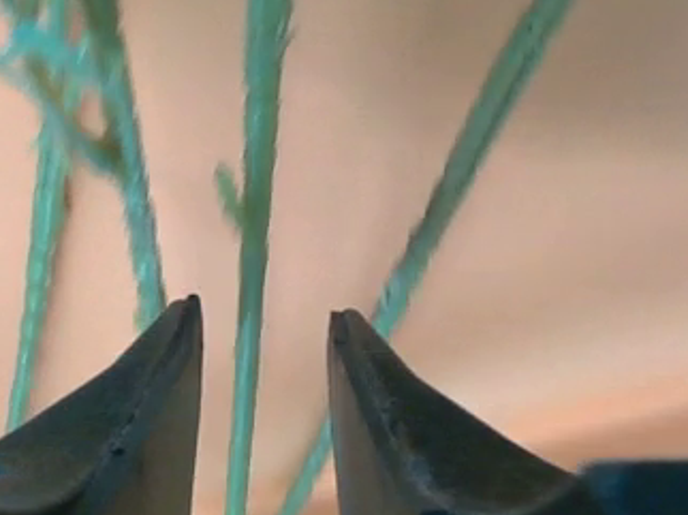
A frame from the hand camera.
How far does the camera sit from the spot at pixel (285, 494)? Estimated at 218 millimetres.
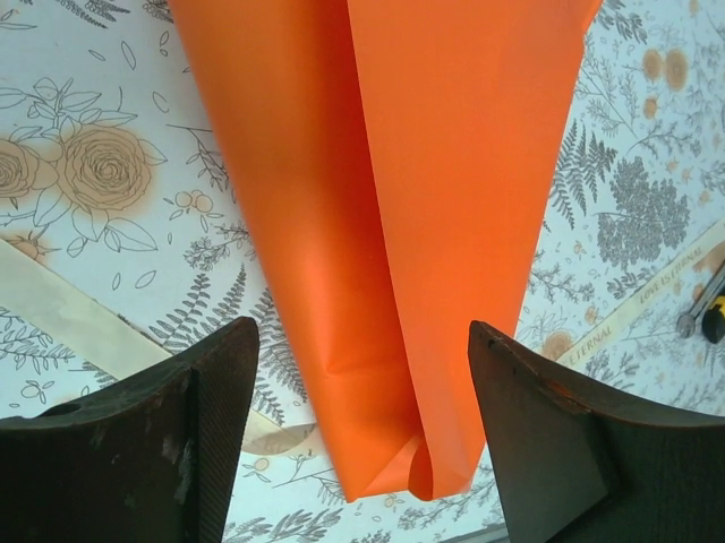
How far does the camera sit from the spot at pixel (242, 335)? Estimated at 130 millimetres.
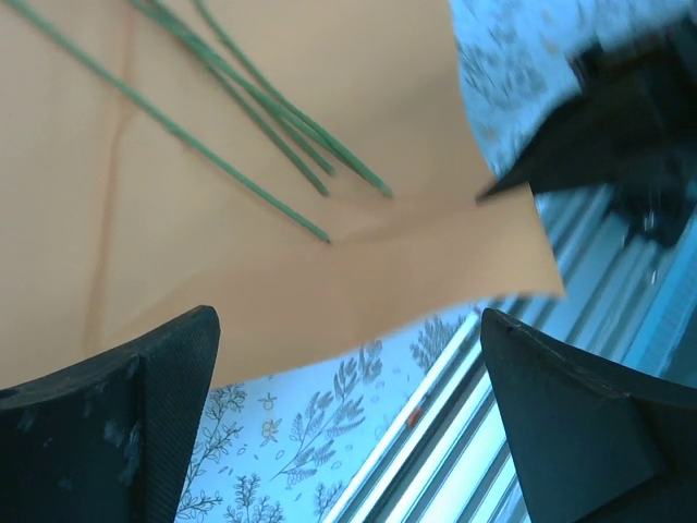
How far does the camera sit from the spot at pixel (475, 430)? Estimated at 299 millimetres.
